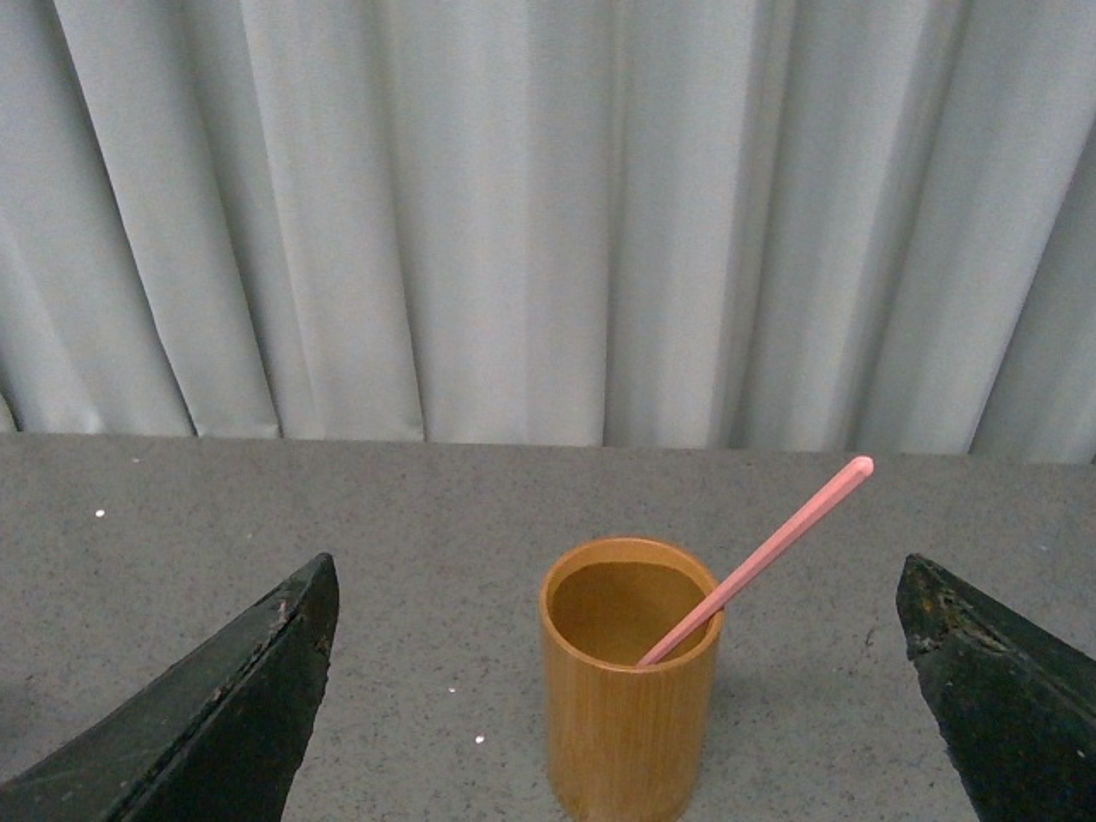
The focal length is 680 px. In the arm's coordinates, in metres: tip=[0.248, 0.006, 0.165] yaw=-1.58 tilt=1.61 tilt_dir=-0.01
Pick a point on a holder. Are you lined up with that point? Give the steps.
Holder: at (629, 680)
Where the gripper would land if lowered vertically: below the picture
Gap right in the picture ≈ 0.019 m
Gap up in the picture ≈ 0.118 m
Picture right, in the arm's axes = (cos(yaw), sin(yaw)) = (cos(-1.58), sin(-1.58)) = (-0.009, -1.000)
Picture up, in the arm's axes = (-sin(yaw), cos(yaw)) = (1.000, -0.009)
Move = gap right × picture right + gap up × picture up = 0.019 × (-0.009, -1.000) + 0.118 × (1.000, -0.009) = (0.118, -0.020) m
New position = tip + move = (0.248, 0.006) + (0.118, -0.020) = (0.366, -0.014) m
Length of the move = √(0.118² + (-0.020)²) = 0.120 m
Lined up (within 0.02 m)? 0.120 ≥ 0.02, so no
